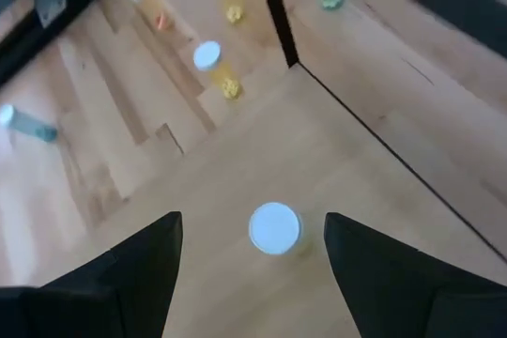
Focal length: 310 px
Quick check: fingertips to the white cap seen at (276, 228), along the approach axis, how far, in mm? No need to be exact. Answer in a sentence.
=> The remaining forward travel before the fingers are even with the white cap seen at (276, 228) is 36mm.
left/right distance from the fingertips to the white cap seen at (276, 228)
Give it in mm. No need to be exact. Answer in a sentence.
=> The left/right displacement of the white cap seen at (276, 228) relative to the tool tip is 14mm to the right.
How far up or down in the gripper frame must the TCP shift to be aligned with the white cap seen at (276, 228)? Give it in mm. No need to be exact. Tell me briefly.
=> It's 22mm down in the gripper's frame.
